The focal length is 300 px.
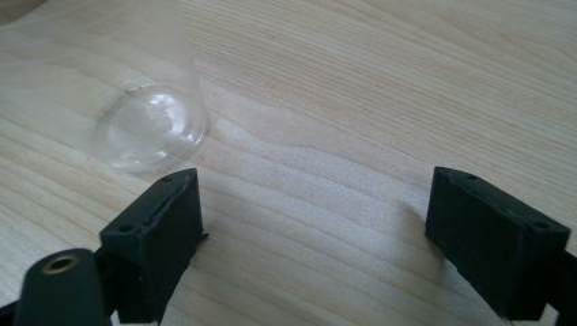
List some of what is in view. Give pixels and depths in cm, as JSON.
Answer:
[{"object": "cup", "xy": [150, 122], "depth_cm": 12.4}]

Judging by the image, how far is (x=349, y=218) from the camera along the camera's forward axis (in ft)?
0.344

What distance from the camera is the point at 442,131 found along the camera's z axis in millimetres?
123

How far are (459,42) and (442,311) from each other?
0.426ft

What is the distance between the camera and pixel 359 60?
0.144 metres

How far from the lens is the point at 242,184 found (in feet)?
0.365

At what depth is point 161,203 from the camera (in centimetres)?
6.8

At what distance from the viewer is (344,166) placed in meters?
0.115

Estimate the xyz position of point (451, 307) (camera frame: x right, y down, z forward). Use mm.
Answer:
(51, 45, 91)

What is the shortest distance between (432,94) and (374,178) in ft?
0.175

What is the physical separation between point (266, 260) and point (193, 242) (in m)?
0.024

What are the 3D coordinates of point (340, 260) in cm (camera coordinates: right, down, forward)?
(1.7, 3.2, 9.8)

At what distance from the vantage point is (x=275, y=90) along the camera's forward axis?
0.134 meters

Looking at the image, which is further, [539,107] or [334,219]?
[539,107]

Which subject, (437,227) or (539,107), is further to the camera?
(539,107)

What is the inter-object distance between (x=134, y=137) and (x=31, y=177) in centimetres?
3.9

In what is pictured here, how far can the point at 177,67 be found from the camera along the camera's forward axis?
14.1 centimetres

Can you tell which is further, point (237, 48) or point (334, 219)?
point (237, 48)
